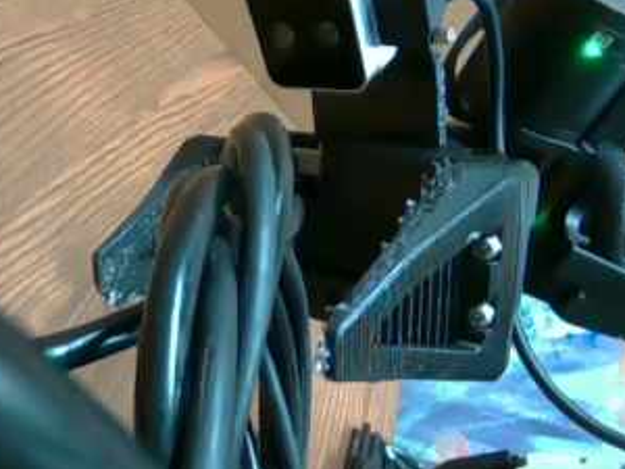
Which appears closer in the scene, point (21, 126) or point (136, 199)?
point (21, 126)

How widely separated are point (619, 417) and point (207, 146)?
3.366 ft

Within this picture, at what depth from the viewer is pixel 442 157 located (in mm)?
224

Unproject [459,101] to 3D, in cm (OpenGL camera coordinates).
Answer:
(5.9, 5.5, -29.7)

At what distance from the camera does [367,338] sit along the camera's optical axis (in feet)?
0.586

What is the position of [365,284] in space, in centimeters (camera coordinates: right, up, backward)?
(1.3, -1.3, -17.7)

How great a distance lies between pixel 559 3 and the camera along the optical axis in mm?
267

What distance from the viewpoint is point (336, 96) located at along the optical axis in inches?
10.49

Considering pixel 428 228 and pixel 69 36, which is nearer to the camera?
pixel 428 228

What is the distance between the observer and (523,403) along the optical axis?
3.706 ft

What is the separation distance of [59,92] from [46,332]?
254 millimetres

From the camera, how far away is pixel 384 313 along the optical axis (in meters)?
0.181

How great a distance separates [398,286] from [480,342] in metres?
0.045

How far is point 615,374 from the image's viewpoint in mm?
1065

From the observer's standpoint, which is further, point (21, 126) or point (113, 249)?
point (21, 126)

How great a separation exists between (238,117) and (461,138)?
579mm

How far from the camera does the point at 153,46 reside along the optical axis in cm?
77.3

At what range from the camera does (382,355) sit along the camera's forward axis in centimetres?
18.5

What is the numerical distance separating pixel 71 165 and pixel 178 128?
0.185 meters

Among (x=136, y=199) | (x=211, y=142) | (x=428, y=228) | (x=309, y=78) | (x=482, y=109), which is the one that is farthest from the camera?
(x=136, y=199)

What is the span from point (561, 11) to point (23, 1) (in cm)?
53.4

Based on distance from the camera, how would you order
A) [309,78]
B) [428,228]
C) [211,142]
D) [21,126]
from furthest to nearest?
[21,126] → [211,142] → [309,78] → [428,228]

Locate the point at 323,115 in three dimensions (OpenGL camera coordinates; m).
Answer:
(0.003, 0.046, -0.272)
